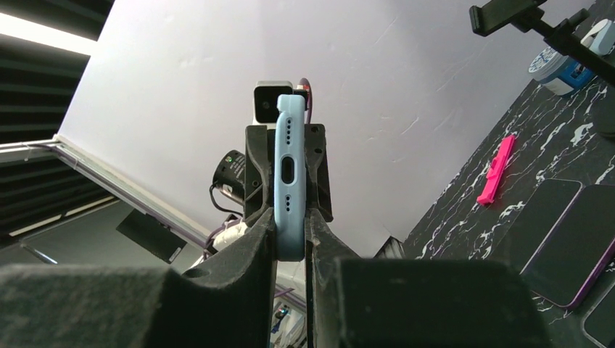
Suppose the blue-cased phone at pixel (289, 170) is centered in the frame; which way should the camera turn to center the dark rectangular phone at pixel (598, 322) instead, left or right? Right
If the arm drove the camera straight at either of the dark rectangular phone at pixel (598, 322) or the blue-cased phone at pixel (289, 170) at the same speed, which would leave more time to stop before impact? The dark rectangular phone
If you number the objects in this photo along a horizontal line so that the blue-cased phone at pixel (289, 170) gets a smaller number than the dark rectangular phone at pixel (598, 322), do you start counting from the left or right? Left
